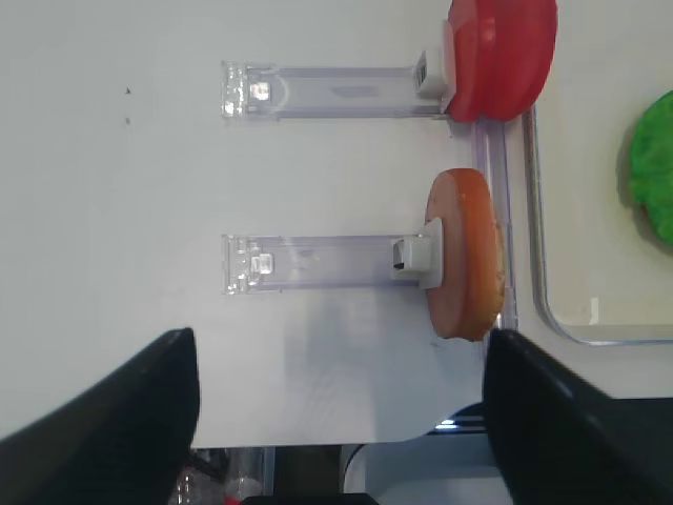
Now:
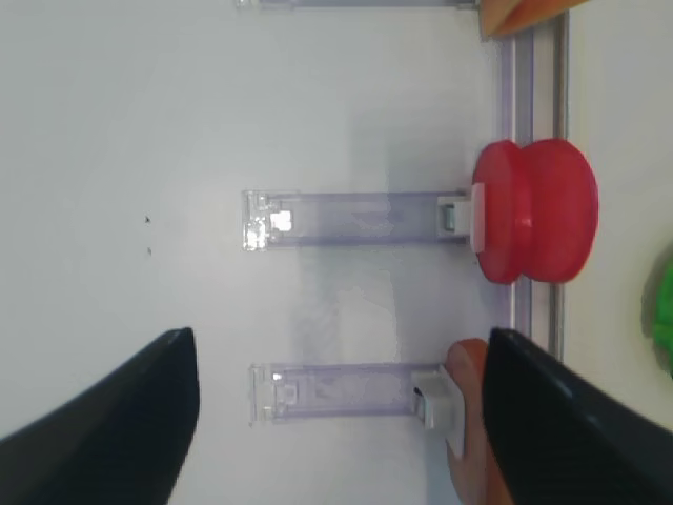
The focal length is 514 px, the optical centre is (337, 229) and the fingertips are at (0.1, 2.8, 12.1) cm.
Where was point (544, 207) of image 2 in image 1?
[507, 26]
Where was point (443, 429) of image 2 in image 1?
[422, 272]
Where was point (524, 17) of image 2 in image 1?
out of view
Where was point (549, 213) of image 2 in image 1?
[512, 29]
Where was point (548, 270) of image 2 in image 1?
[514, 90]
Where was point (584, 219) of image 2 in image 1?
[543, 22]
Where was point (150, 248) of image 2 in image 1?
[128, 118]
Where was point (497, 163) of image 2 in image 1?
[464, 3]
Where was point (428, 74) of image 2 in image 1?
out of view
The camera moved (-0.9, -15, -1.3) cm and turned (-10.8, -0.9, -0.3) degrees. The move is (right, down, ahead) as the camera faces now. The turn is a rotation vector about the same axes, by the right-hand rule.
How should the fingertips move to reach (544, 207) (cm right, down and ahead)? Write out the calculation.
In image 1: (507, 26)
Lens distortion: small
Without the rotation = (507, 26) rotated by (10.8, 0.9, 0.3) degrees = (535, -97)
Shift in y = -97 - 207 = -304 px
Pixels from centre = -97 - 229 = -326 px
Depth = (focal length · move down - pixels from centre · move ahead) / shift = (514 · (-15) - (-326) · (-1.3)) / (-304) = (-7710 - 423.8) / (-304) = -8133.8 / (-304) = 26.8 cm
Right of the camera ≈ 10.6 cm
Down from the camera ≈ -1.1 cm
From the fingertips = (right, down, depth) - fingertips = (10.6, -1.1, 26.8) - (0.1, 2.8, 12.1) = (10.5, -3.9, 14.7) cm
Between the fingers? no
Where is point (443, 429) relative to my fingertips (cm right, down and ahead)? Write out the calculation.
In image 1: (422, 272)
Lens distortion: small
Without the rotation = (422, 272) rotated by (10.8, 0.9, 0.3) degrees = (431, 175)
Shift in y = 175 - 429 = -254 px
Pixels from centre = 175 - 229 = -54 px
Depth = (focal length · move down - pixels from centre · move ahead) / shift = (514 · (-15) - (-54) · (-1.3)) / (-254) = (-7710 - 70.2) / (-254) = -7780.2 / (-254) = 30.6 cm
Right of the camera ≈ 6.2 cm
Down from the camera ≈ 11.8 cm
From the fingertips = (right, down, depth) - fingertips = (6.2, 11.8, 30.6) - (0.1, 2.8, 12.1) = (6.1, 9.0, 18.5) cm
Between the fingers? no
